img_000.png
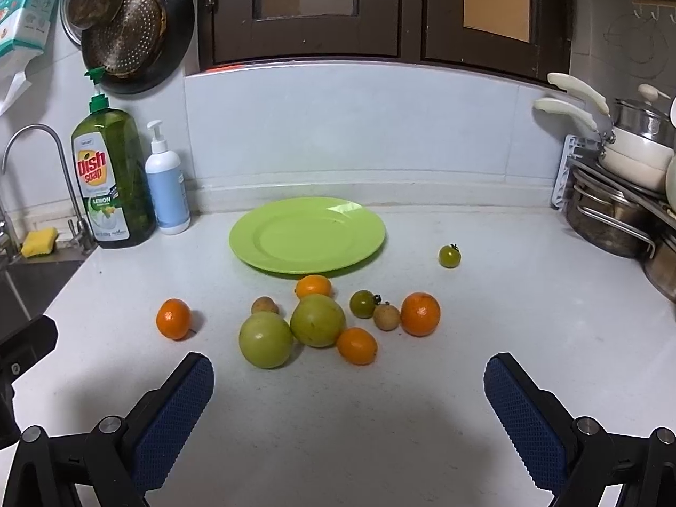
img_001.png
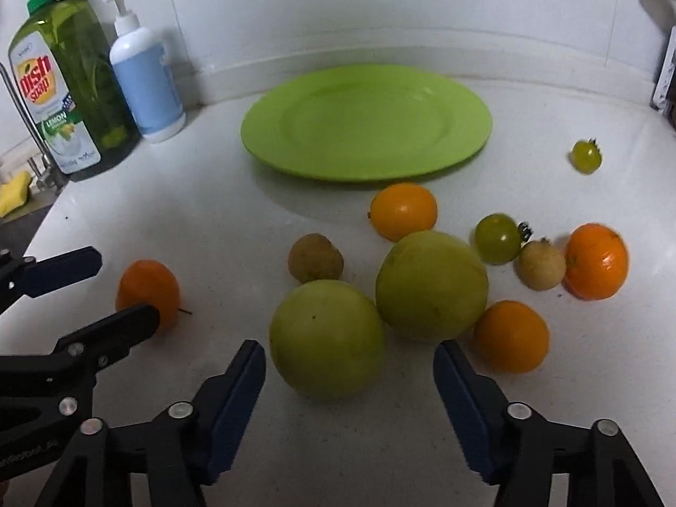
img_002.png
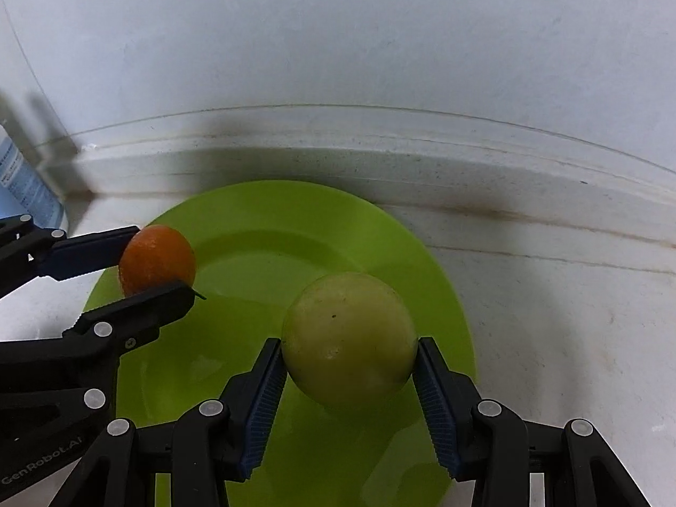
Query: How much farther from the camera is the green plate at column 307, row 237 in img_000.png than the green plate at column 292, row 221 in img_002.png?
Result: 283 millimetres.
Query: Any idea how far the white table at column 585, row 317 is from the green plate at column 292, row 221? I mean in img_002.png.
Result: 186 millimetres.
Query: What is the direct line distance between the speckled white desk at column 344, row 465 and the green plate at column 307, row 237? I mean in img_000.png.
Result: 323 millimetres.
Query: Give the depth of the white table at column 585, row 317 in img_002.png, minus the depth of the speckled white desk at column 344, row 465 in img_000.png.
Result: -42 millimetres.
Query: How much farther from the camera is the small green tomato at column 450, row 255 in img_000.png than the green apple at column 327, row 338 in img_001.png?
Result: 292 millimetres.
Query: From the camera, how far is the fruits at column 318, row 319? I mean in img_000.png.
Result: 277 millimetres.
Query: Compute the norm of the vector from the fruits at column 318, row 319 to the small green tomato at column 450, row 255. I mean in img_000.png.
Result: 206 millimetres.
